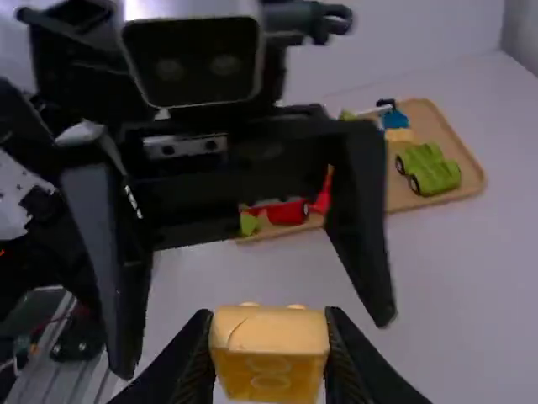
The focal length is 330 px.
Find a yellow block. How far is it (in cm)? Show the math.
Pixel: (269, 348)
Opposite edges: (210, 351), (328, 356)
Apparent span = √((328 - 210)² + (356 - 351)²) = 118 px
Physical span ≈ 2.9 cm
Distance from the camera = focal length · physical span / apparent span = 330 · 2.9 / 118 = 8.1 cm
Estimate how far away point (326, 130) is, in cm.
14.8
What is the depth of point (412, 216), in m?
0.44
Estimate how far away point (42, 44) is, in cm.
18.6
